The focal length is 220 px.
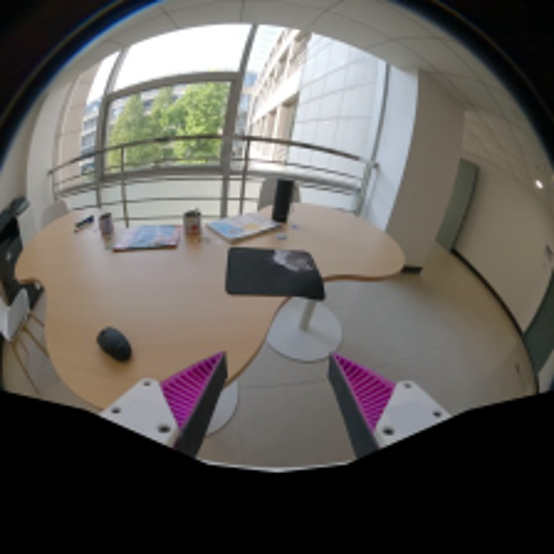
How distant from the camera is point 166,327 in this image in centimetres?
44.0

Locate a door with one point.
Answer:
(461, 211)

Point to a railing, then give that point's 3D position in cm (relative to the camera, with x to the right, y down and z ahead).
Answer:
(223, 154), at (-50.4, -114.7, 176.6)

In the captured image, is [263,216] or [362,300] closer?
[263,216]

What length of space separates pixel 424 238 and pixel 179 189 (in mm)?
2774

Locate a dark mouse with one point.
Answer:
[115, 345]

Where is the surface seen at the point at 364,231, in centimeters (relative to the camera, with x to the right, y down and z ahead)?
(49.0, -25.3, 112.9)

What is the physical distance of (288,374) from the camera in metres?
1.169

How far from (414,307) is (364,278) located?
155.1 centimetres

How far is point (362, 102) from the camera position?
1799 millimetres

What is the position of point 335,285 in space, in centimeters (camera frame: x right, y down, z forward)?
(53.1, 8.6, 194.6)

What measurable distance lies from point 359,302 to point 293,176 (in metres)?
1.429

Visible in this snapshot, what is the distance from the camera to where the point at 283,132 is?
2090 millimetres

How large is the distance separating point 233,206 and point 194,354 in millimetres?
1931

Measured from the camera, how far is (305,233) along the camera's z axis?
37.77 inches

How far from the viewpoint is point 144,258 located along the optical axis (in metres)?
0.634

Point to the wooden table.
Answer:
(161, 302)

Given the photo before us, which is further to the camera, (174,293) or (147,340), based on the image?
(174,293)

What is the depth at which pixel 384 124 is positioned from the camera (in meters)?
1.686

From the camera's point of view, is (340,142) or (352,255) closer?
(352,255)

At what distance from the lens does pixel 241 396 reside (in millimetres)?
1012
